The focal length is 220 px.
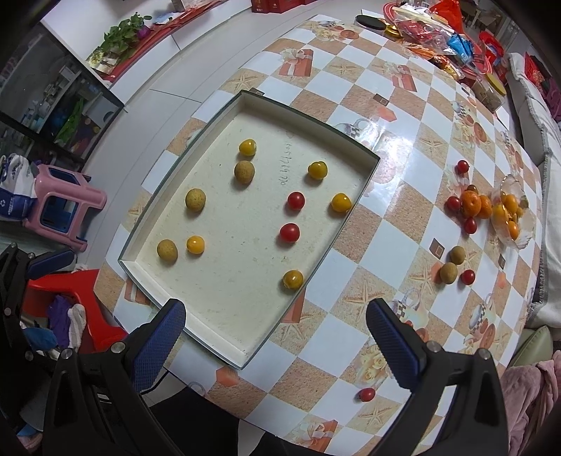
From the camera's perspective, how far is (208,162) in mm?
267

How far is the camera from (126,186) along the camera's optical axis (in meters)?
0.92

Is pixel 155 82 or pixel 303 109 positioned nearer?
pixel 303 109

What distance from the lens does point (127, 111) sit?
99.4cm

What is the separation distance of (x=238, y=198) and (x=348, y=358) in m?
0.24

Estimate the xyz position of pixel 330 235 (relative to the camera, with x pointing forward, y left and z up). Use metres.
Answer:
(0.243, -0.063, 0.005)

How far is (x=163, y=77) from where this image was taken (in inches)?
39.73

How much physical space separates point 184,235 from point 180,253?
0.076ft

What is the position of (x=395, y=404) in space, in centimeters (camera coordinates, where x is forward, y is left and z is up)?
(20.3, -17.1, -23.6)

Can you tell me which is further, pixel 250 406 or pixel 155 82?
pixel 155 82

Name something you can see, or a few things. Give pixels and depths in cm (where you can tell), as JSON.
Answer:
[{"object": "pink stool", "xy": [59, 207]}, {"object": "sofa", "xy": [551, 196]}, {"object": "shallow cream tray", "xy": [137, 261], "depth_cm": 26.0}, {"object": "glass dish", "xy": [513, 214]}]

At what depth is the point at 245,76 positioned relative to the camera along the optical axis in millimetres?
282

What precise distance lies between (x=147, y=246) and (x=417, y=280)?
0.36 metres

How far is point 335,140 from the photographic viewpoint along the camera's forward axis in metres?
0.24

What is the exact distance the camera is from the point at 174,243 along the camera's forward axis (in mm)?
246

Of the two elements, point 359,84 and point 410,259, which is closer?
point 410,259

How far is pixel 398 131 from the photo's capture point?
0.25 meters

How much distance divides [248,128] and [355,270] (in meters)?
0.23
